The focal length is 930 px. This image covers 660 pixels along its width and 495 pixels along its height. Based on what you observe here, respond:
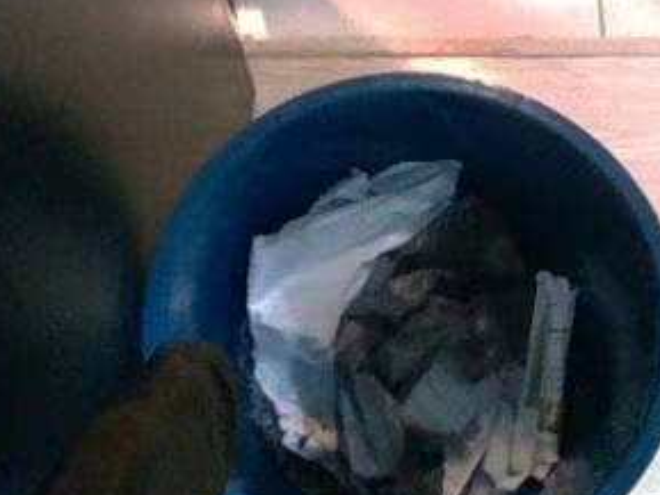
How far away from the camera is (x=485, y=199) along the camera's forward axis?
1.950 ft

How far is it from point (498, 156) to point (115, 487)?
515 millimetres

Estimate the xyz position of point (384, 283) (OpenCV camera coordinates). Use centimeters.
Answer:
(3.3, 2.2, 55.0)

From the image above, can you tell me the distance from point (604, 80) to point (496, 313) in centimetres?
31.0

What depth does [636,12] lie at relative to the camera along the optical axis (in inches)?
31.79

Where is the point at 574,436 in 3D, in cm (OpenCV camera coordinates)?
(15.4, 11.9, 57.3)

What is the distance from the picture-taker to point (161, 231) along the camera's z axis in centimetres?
49.9

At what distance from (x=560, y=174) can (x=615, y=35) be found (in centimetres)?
30.7

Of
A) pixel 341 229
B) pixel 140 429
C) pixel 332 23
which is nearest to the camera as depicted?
pixel 140 429

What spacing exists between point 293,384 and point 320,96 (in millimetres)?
161

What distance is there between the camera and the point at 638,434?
46.3cm

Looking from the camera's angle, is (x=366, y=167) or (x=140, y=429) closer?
(x=140, y=429)

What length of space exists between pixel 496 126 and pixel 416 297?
11.2 cm

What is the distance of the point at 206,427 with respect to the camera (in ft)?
0.315

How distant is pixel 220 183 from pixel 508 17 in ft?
1.310

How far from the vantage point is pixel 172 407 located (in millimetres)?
91

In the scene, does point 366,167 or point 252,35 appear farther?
point 252,35

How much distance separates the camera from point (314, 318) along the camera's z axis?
1.779 ft

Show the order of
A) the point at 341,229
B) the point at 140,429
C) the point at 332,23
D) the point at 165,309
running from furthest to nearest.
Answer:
1. the point at 332,23
2. the point at 341,229
3. the point at 165,309
4. the point at 140,429

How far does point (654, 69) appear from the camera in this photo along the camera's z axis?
0.789 m

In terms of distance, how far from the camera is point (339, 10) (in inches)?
32.26

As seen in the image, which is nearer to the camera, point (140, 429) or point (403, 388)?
point (140, 429)

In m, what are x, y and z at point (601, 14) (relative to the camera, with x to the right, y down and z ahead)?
(0.240, -0.206, 0.808)
